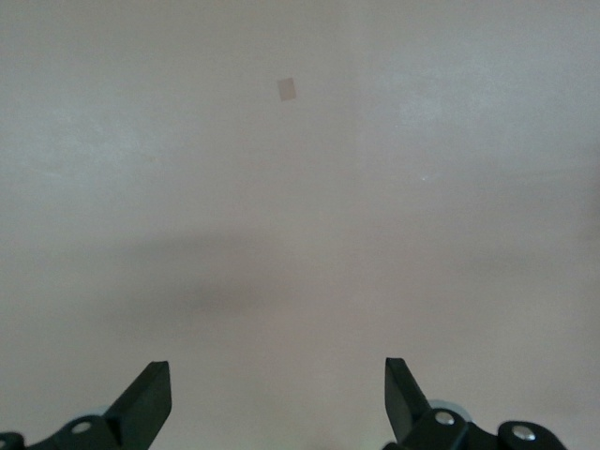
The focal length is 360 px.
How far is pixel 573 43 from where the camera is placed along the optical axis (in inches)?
19.99

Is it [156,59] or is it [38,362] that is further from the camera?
[38,362]

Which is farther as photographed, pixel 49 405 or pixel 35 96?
pixel 49 405

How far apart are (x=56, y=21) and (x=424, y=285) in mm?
681

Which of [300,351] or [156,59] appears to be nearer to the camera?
[156,59]

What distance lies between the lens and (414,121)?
53.6 cm

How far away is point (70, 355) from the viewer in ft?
2.069

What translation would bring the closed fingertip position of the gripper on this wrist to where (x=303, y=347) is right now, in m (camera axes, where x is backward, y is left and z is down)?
(-0.449, -0.011, 0.138)

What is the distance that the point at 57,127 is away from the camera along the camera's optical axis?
0.555 m

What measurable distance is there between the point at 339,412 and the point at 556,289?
1.360ft

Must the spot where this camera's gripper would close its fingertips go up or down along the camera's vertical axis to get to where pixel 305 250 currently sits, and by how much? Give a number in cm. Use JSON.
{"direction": "up", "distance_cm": 2.8}

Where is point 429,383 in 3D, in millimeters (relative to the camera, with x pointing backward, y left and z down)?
(-618, -217, 265)

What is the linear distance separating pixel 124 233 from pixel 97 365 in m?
0.247

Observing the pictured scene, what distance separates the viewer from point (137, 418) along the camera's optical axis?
120mm

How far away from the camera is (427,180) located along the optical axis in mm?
552

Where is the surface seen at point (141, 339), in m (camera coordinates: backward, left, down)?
(-0.620, 0.278, 0.190)

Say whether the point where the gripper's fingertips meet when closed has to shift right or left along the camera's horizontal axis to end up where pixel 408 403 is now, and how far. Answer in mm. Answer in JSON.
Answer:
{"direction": "right", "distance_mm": 44}

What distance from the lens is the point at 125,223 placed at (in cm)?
58.1

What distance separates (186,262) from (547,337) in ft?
1.996

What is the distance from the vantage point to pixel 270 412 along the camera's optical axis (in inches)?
25.20

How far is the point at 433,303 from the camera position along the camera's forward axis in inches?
23.23

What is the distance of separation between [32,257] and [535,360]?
0.857m

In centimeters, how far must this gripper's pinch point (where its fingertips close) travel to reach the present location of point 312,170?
42.1

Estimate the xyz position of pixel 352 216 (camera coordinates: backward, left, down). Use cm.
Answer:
(-56.7, -7.8, -2.0)

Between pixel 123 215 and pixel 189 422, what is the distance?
1.266 feet
